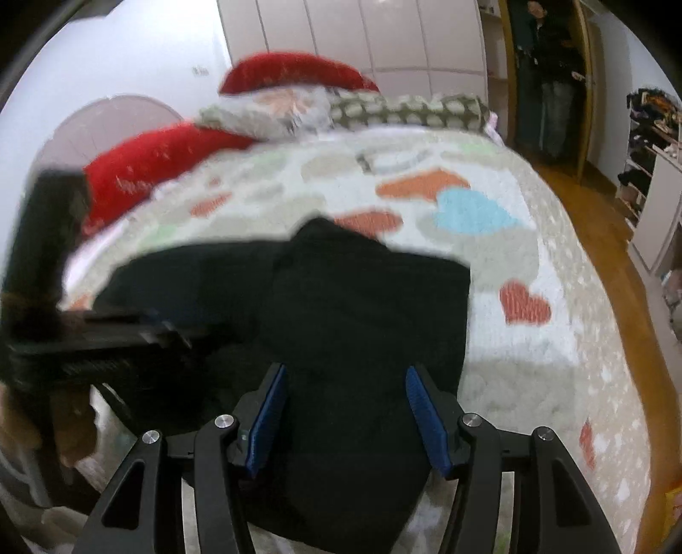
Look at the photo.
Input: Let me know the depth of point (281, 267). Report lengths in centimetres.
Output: 18.7cm.
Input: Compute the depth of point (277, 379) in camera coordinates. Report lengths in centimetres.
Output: 10.7cm.
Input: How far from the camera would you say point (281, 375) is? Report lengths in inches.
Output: Looks like 4.4in.
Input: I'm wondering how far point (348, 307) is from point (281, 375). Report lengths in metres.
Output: Just about 0.064m.
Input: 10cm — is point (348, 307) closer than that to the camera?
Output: Nope
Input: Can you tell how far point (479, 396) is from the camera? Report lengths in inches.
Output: Estimated at 5.0in.
